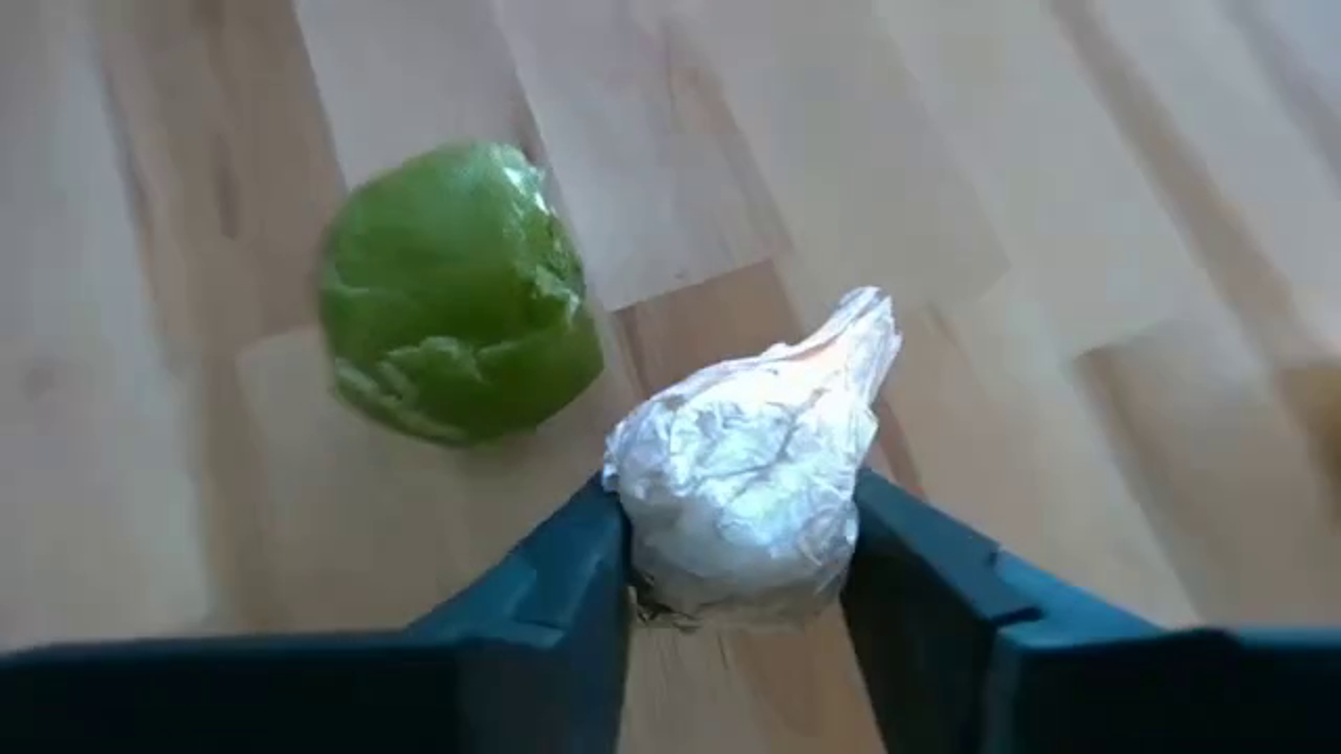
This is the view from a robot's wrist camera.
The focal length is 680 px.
Q1. Take the green lime as the reference point: in the frame, is the white garlic bulb up or down from it?
A1. Down

Q2. Compared to the green lime, is the white garlic bulb more to the left or to the right in this photo?
A2. Right

Q3. Is the width of the green lime smaller than 7 centimetres? Answer yes or no.
A3. Yes

